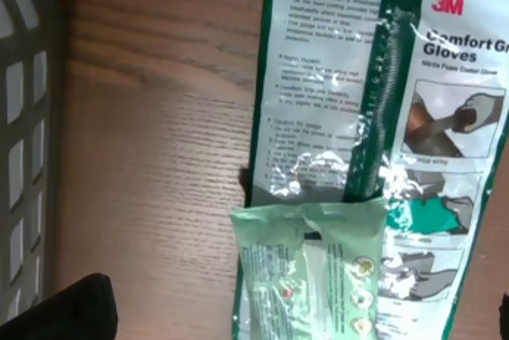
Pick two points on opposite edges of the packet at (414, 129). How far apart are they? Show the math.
Real size ≈ 13.4 cm
Edge pixels: (256, 103), (503, 145)
Size in pixels = √((503 - 256)² + (145 - 103)²) = 251 px
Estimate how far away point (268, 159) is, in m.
0.258
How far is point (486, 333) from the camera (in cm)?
31.4
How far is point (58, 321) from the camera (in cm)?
7.8
